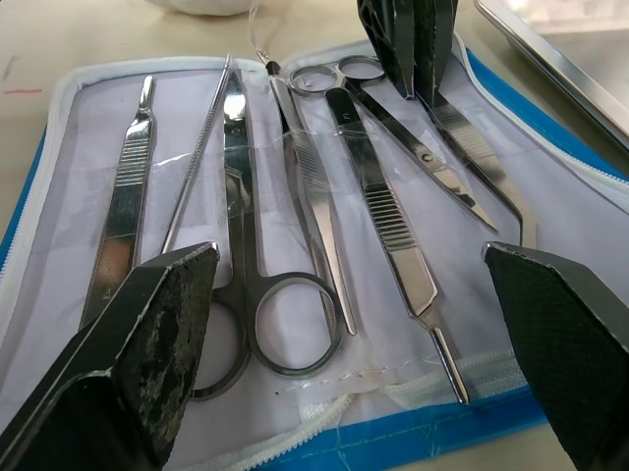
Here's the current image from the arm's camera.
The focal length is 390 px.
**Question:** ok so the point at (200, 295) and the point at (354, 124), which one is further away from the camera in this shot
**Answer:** point at (354, 124)

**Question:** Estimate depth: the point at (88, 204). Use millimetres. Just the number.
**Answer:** 120

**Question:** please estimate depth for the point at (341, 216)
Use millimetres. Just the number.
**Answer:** 116

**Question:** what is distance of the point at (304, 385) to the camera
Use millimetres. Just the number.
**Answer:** 88

